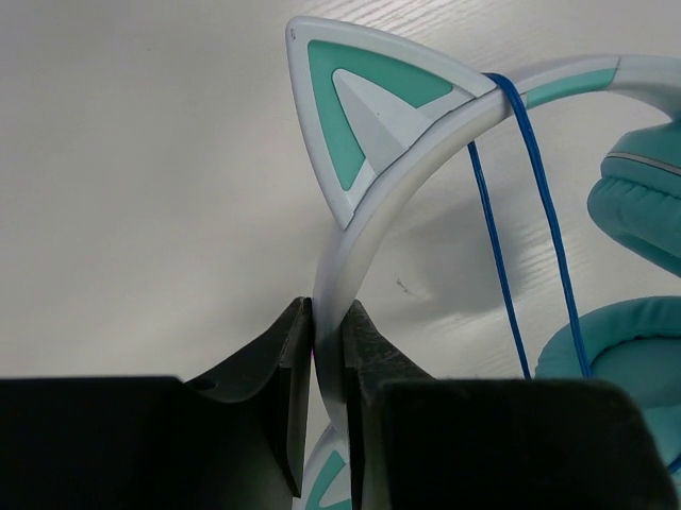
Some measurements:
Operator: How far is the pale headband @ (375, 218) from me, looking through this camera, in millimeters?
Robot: About 112 millimeters from the camera.
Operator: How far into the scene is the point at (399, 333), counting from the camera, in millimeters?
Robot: 272 millimeters, roughly.
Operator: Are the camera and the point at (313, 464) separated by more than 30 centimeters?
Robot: No
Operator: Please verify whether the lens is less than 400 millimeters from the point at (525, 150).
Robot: Yes
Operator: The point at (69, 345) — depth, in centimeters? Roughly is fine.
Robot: The point at (69, 345) sits about 27 centimeters away.
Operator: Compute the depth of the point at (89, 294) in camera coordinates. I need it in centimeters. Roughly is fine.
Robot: Roughly 26 centimeters from the viewpoint.
